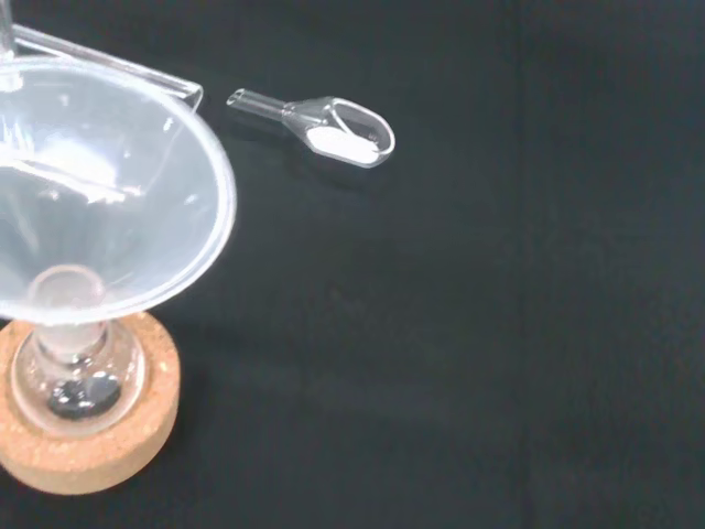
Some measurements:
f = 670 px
<question>So how far away from us is the surface at 408,513 in this picture (metres)? Number only.</question>
<answer>0.313</answer>
<question>Report the depth value at the weighing funnel @ 336,131. [metres] Number only.</question>
<answer>0.425</answer>
<question>Can you tell how far the surface at 678,465 is from the camera (metres)? Number only.</question>
<answer>0.364</answer>
<question>Say which is nearer to the lens: the surface at 331,117 or the surface at 102,514.</question>
<answer>surface at 102,514</answer>
<question>In terms of depth, which comes first from the camera: the surface at 336,371 or the surface at 213,87?</question>
<answer>surface at 336,371</answer>
